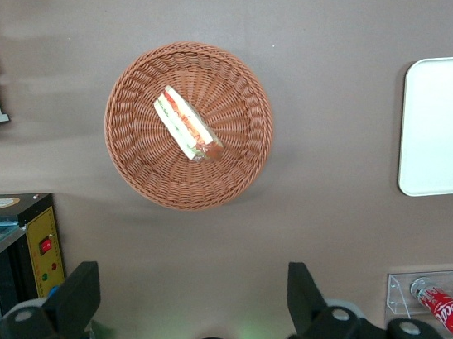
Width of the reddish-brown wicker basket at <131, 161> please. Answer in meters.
about 0.291 m
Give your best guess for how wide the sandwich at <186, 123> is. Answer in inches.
about 2.1 in
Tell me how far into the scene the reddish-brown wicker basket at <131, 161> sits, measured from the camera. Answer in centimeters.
about 59.3 cm
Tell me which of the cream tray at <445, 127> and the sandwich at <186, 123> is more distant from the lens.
the cream tray
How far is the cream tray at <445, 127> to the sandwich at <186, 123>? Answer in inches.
about 19.7 in
